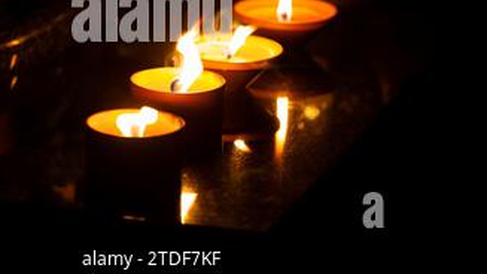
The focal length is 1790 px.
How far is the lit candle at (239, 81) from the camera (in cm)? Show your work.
Opposite edges: (231, 31), (231, 135)
Physical span ≈ 8.9 cm
Span in the image = 135 − 31 = 104 px
Distance from the camera = focal length × physical span ÷ span in the image = 1790 × 8.9 ÷ 104 = 153.2 cm
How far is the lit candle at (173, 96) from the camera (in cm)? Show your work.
Opposite edges: (145, 69), (212, 153)
Physical span ≈ 8.8 cm
Span in the image = √((212 − 145)² + (153 − 69)²) = 107 px
Distance from the camera = focal length × physical span ÷ span in the image = 1790 × 8.8 ÷ 107 = 147.2 cm
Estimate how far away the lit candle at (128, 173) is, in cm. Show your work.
Opposite edges: (136, 108), (136, 216)
Physical span ≈ 8.2 cm
Span in the image = 216 − 108 = 108 px
Distance from the camera = focal length × physical span ÷ span in the image = 1790 × 8.2 ÷ 108 = 135.9 cm
